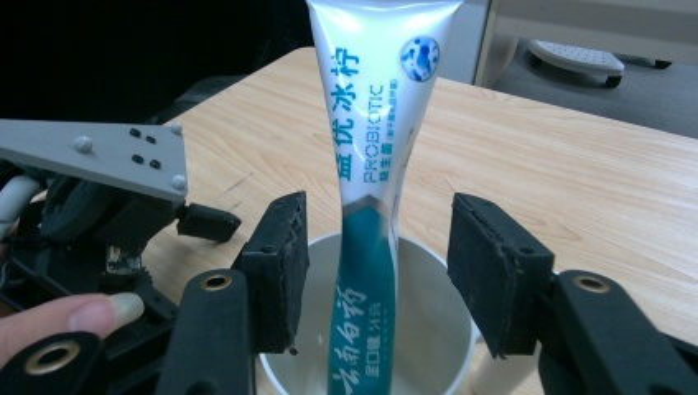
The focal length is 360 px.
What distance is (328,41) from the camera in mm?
79

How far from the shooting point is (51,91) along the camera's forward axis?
1.10 meters

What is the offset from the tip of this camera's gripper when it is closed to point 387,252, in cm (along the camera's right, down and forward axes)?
(0.3, 0.8, -0.4)

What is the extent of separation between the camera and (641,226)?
0.883 ft

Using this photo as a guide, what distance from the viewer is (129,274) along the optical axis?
165 millimetres

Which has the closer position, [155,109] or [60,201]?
[60,201]

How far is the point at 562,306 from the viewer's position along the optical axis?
6.4 centimetres

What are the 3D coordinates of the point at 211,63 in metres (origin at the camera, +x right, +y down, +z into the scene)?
(-0.582, -0.580, 1.524)

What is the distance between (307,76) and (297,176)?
202mm

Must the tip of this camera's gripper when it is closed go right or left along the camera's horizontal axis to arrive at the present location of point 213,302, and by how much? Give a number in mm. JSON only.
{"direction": "left", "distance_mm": 33}

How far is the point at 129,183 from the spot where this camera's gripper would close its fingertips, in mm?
95

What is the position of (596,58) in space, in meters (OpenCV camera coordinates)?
(1.086, -0.610, 1.542)

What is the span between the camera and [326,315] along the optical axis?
167mm

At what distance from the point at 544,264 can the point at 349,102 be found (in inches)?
2.09

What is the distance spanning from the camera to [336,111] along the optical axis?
0.275 ft

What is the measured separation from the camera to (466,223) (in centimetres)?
9.0

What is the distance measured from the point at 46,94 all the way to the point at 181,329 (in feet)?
4.67

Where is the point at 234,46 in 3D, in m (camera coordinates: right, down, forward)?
(-0.485, -0.652, 1.529)

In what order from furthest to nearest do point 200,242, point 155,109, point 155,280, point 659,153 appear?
point 155,109, point 659,153, point 200,242, point 155,280

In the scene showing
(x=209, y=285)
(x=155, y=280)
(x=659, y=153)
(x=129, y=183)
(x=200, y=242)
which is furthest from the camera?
(x=659, y=153)

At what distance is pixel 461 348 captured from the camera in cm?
10.9

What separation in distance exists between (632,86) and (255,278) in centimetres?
204.0

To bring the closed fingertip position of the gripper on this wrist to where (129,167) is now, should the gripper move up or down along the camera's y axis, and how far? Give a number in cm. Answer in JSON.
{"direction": "up", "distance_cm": 2.1}

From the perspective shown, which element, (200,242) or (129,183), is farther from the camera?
(200,242)

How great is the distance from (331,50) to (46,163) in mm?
104

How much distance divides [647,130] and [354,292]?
0.39 metres

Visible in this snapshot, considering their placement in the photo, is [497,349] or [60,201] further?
[60,201]
